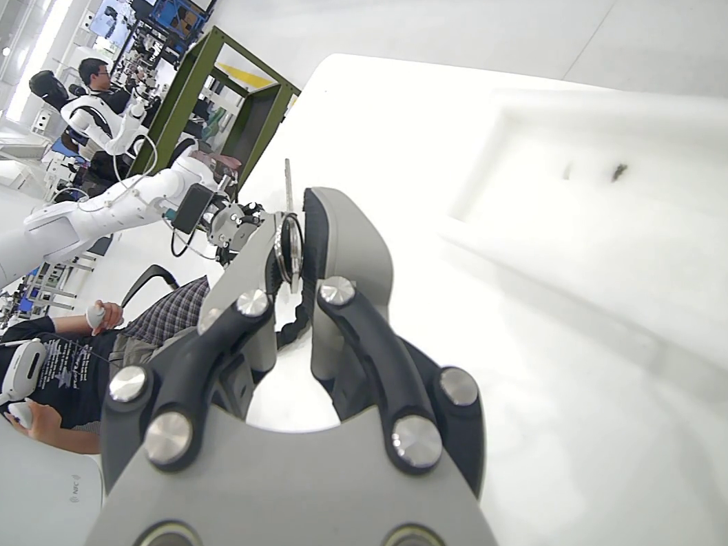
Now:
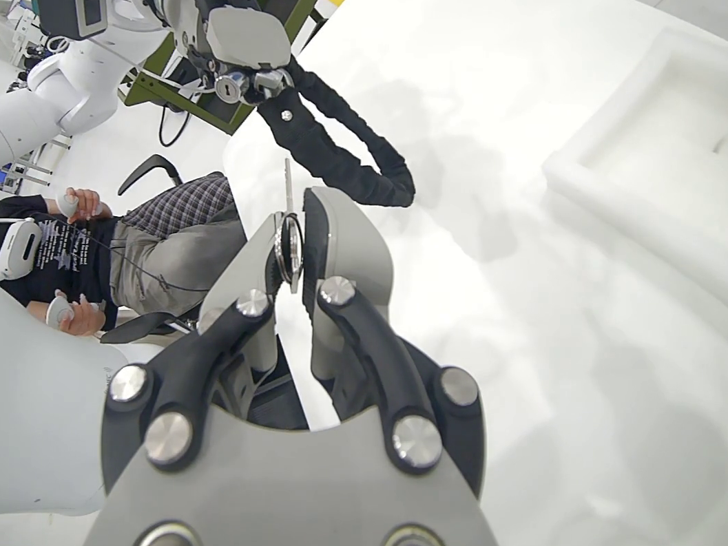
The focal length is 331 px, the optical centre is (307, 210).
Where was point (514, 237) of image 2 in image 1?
[422, 293]
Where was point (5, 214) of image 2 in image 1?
[14, 338]
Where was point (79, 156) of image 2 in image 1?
[101, 278]
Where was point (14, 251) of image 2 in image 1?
[19, 371]
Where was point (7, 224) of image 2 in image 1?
[15, 347]
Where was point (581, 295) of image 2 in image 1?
[483, 338]
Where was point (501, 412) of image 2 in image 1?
hidden
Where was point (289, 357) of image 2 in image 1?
hidden
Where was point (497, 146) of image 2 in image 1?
[401, 213]
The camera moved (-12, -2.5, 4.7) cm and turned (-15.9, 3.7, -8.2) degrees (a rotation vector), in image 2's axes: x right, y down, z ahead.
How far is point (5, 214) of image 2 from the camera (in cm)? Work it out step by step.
In image 1: (14, 338)
Lens distortion: too large to triangulate
Depth by eye ≈ 92.5 cm
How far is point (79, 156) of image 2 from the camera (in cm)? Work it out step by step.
In image 1: (101, 278)
Lens distortion: small
Corrected for the turn = (101, 278) rotated by (15.9, -3.7, 8.2) degrees = (70, 154)
Parallax in x = 70 − 79 = -9 px, too small to triangulate
Depth by eye ≈ 417.4 cm
